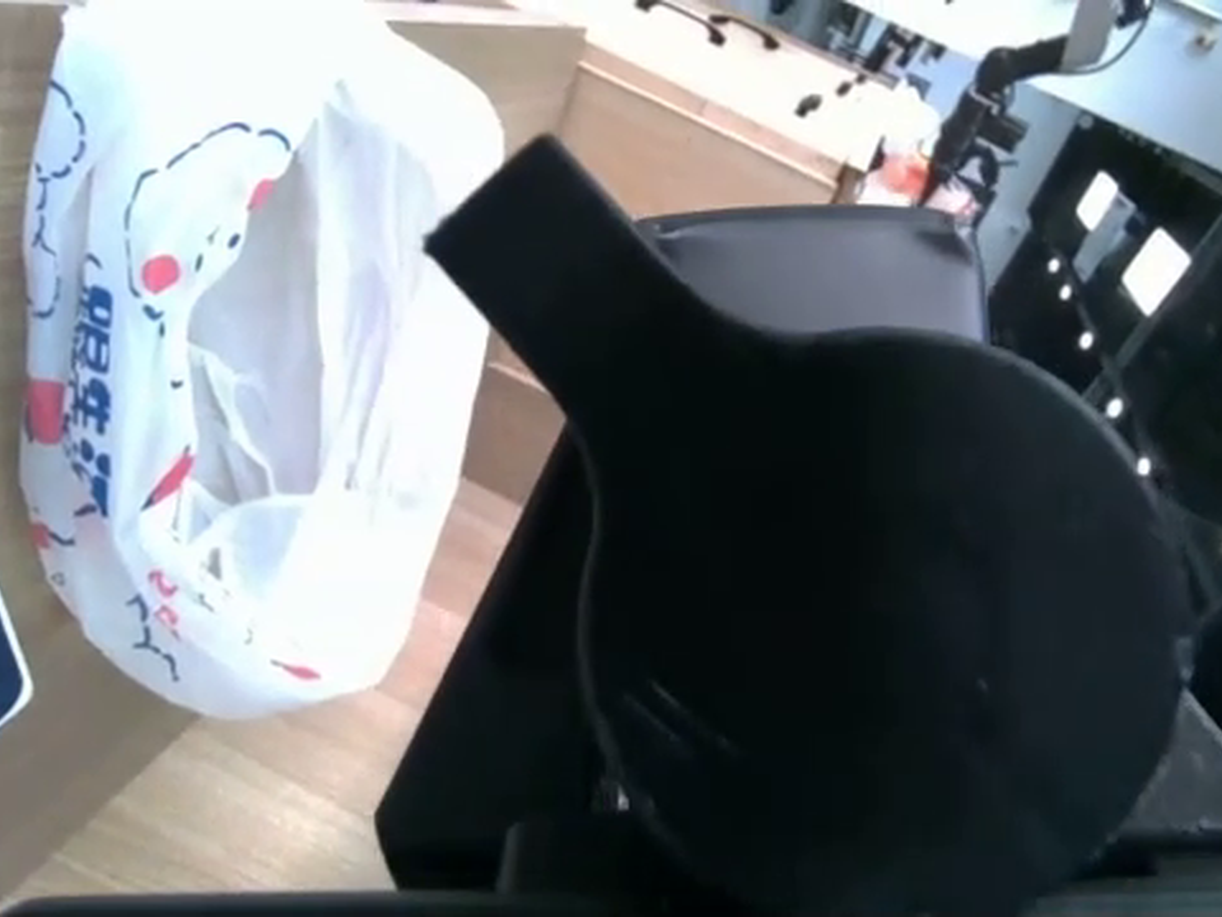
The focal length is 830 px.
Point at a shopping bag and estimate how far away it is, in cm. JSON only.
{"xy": [232, 436], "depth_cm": 47.0}
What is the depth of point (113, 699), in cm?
48.6
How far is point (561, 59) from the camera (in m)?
0.69
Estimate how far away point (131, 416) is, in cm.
29.8
